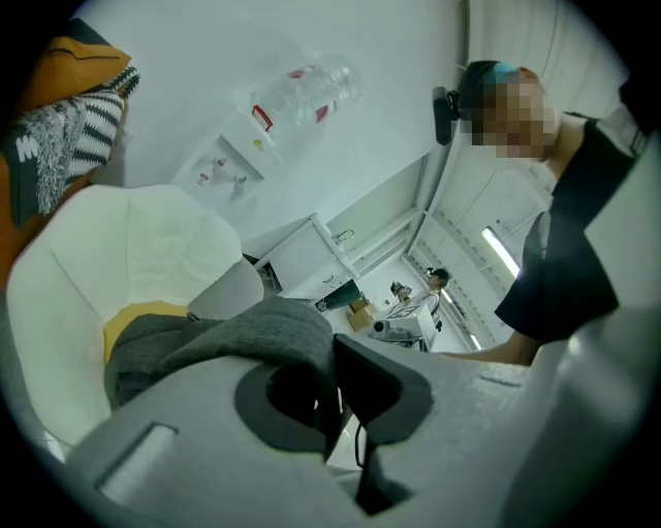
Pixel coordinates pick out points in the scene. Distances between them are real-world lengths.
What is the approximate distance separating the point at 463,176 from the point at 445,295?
141.81 inches

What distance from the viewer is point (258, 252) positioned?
1.393 metres

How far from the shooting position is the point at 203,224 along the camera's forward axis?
453 mm

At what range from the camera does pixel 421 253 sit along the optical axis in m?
4.220

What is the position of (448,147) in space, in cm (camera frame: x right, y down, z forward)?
(162.8, -154.7, 154.1)

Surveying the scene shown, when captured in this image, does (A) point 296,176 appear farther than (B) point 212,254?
Yes

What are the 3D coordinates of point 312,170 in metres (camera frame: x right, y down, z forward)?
(-0.122, -0.638, 1.010)

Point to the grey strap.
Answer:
[290, 335]

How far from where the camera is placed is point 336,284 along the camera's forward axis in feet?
6.177

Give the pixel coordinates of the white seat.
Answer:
[125,259]

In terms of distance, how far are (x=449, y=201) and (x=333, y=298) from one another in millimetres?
2710

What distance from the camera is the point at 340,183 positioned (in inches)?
49.12

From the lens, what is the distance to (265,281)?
153.7 centimetres

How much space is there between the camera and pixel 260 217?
3.583 ft

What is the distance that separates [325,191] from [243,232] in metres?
0.746

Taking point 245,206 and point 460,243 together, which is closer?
point 245,206

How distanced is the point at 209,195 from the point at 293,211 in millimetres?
763

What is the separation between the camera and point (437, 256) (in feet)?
12.720

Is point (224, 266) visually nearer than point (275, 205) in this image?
Yes
